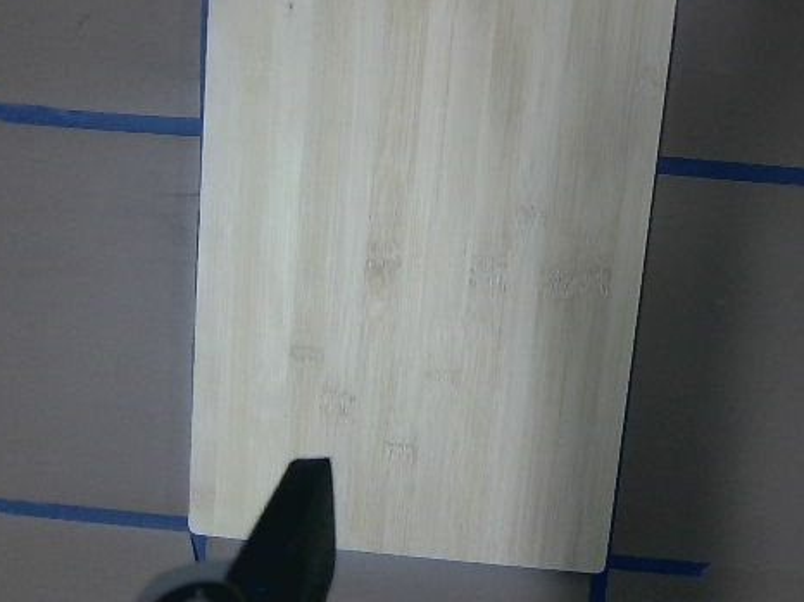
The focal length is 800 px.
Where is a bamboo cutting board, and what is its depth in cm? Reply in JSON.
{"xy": [428, 154], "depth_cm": 43.1}
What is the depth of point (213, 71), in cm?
42.7
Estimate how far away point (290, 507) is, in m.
0.127
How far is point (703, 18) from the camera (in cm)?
42.6
